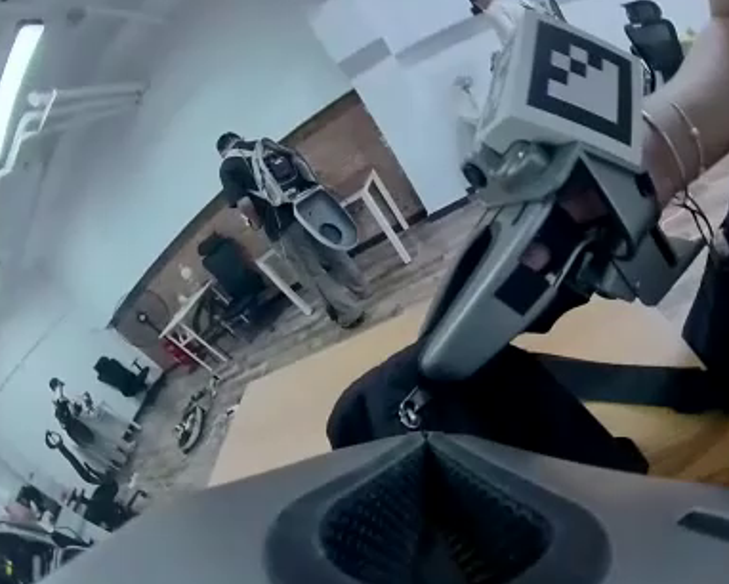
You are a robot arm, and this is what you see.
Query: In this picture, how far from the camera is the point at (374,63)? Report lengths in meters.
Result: 1.975 m
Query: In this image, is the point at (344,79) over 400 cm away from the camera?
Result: no
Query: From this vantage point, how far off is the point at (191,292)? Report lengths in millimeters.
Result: 3578 mm
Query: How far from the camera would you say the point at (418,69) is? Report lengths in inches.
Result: 78.6 in
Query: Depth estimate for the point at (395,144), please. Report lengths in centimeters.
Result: 232.9 cm
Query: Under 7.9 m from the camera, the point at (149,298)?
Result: yes
